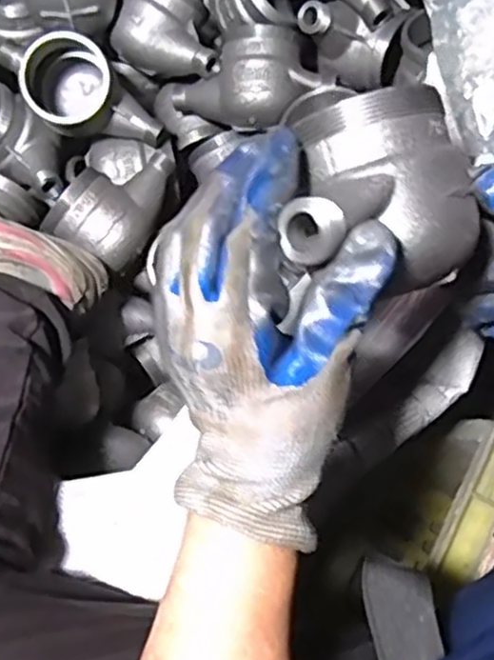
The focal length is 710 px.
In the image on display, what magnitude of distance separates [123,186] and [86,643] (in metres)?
0.433

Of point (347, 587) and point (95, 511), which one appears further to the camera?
point (347, 587)

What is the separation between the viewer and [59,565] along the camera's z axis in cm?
42.8

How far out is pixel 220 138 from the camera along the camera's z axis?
2.306 ft

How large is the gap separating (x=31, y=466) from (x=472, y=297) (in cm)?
27.8

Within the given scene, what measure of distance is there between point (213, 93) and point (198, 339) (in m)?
0.458

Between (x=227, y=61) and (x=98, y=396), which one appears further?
(x=227, y=61)

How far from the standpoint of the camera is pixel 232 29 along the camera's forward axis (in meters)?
0.647

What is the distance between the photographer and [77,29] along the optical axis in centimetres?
64.7

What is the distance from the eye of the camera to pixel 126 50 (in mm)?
692

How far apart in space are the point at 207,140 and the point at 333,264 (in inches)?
18.73

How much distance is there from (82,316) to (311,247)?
36.2cm

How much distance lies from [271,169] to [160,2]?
0.468 meters

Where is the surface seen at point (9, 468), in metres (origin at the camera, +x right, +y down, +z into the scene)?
(-0.135, 0.079, 0.412)

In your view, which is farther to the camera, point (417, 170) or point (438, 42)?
point (438, 42)

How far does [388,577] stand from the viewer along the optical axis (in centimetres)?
34.9

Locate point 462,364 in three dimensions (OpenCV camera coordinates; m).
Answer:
(0.152, 0.024, 0.497)

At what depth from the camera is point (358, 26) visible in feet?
1.998

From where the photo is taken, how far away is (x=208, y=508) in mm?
292

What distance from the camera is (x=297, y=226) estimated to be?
0.275 metres

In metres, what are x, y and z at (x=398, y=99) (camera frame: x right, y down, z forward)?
(0.063, -0.096, 0.296)

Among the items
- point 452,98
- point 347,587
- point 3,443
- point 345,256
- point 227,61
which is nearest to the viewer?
point 345,256

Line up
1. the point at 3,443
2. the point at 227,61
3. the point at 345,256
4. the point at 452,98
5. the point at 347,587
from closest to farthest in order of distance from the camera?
the point at 345,256 → the point at 3,443 → the point at 452,98 → the point at 227,61 → the point at 347,587
